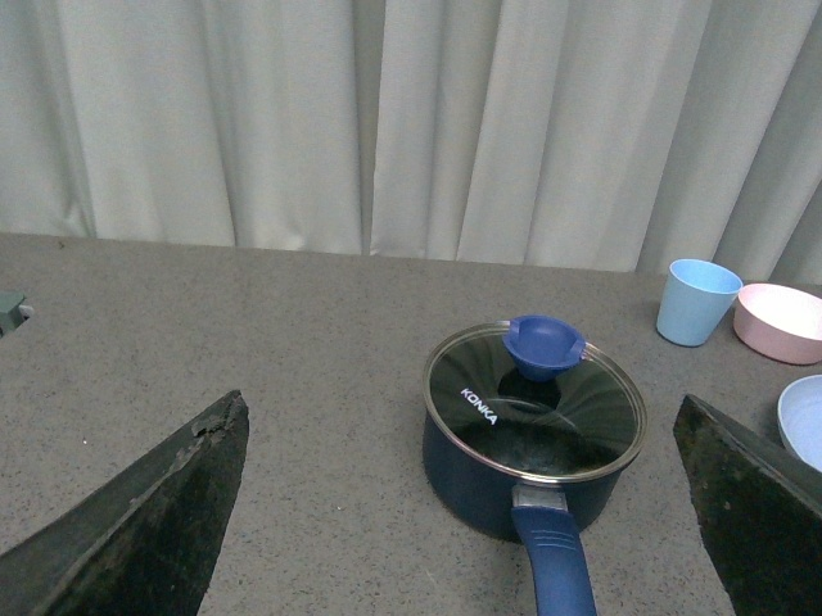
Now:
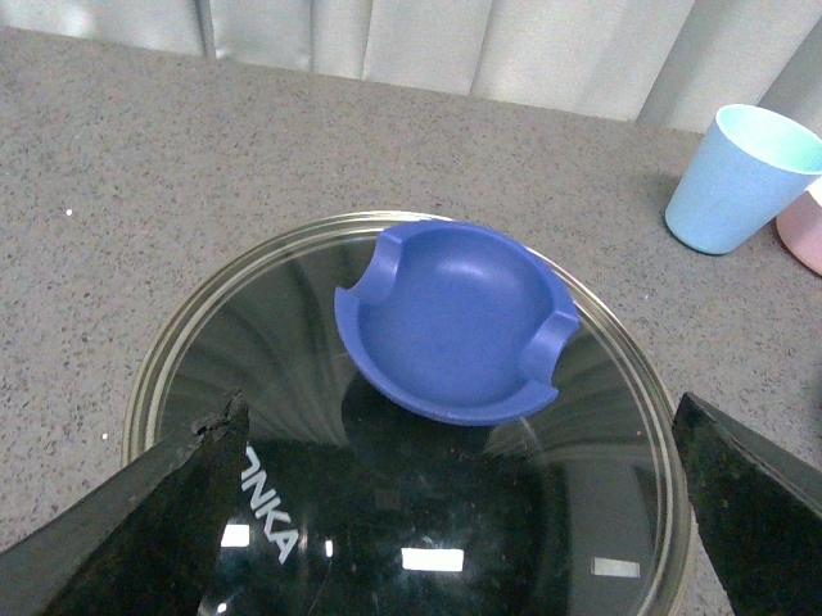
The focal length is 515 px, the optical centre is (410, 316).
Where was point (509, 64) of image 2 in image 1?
[546, 245]
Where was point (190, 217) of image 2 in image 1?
[381, 340]
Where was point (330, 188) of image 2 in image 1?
[451, 321]
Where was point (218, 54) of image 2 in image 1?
[371, 253]
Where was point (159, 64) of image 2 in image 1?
[341, 261]
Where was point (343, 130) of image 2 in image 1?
[451, 290]
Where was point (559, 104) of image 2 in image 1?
[581, 265]
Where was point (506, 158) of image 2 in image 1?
[551, 299]
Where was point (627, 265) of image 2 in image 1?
[634, 354]
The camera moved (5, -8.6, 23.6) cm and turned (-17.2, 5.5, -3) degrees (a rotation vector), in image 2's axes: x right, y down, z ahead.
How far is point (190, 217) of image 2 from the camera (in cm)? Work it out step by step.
In image 1: (381, 340)
Lens distortion: small
Without the rotation = (381, 340) rotated by (17.2, -5.5, 3) degrees = (332, 179)
Shift in x = 332 - 190 = 142 px
Pixels from centre = 332 - 410 = -78 px
Depth = (focal length · move right - pixels from centre · move ahead) / shift = (515 · 5 - (-78) · 23.6) / 142 = (2575 - (-1840.8)) / 142 = 4415.8 / 142 = 31.1 cm
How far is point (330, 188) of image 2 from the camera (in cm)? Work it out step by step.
In image 1: (451, 321)
Lens distortion: small
Without the rotation = (451, 321) rotated by (17.2, -5.5, 3) degrees = (406, 163)
Shift in x = 406 - 330 = 76 px
Pixels from centre = 406 - 410 = -4 px
Depth = (focal length · move right - pixels from centre · move ahead) / shift = (515 · 5 - (-4) · 23.6) / 76 = (2575 - (-94.4)) / 76 = 2669.4 / 76 = 35.1 cm
